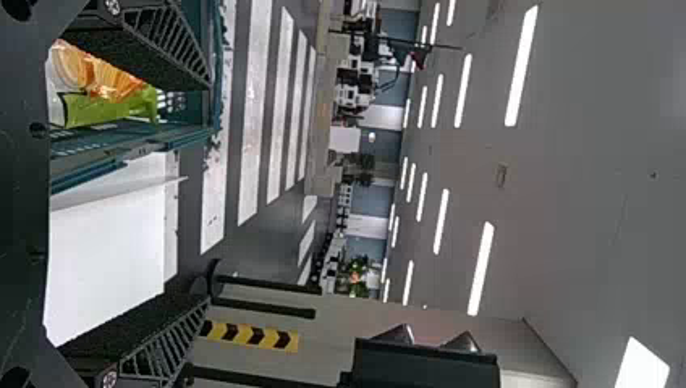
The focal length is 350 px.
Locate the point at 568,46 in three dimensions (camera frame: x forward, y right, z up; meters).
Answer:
(2.992, 1.941, 1.263)

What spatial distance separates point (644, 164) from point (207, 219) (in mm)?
2843

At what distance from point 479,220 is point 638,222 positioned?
103.12 inches

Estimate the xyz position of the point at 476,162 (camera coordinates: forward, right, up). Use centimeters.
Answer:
(503.5, 191.5, 43.0)

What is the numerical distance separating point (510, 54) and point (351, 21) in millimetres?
3545

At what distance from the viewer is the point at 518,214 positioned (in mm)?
3521

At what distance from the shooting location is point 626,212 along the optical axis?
6.858ft

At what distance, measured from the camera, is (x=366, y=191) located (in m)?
14.881

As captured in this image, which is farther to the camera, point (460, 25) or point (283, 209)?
point (460, 25)

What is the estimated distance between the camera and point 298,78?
16.384 feet

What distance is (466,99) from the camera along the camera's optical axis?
600.3 cm

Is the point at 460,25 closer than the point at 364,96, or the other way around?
the point at 460,25

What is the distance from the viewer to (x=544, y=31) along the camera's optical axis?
3472 mm

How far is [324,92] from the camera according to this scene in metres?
7.002

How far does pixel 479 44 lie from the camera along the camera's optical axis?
222.91 inches

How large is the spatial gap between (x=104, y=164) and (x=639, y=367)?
100.29 inches

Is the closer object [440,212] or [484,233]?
[484,233]
